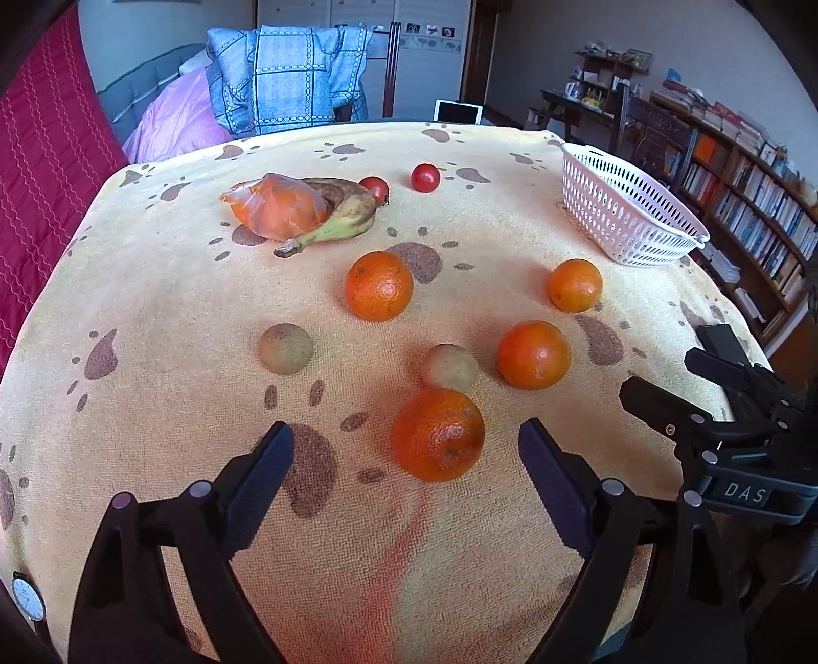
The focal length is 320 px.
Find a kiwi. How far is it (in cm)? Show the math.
Pixel: (450, 367)
Opposite edges: (422, 363), (478, 371)
Span in the image = sqrt((478 - 422)^2 + (371 - 363)^2) = 57 px
Actual span ≈ 2.8 cm
Depth = focal length * actual span / span in the image = 320 * 2.8 / 57 = 15.7 cm
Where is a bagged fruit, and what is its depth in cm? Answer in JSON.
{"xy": [278, 206], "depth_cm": 18.4}
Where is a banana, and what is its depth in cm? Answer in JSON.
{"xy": [337, 219], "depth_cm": 19.7}
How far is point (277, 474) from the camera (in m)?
0.092
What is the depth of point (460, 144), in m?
0.398
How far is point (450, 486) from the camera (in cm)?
13.3
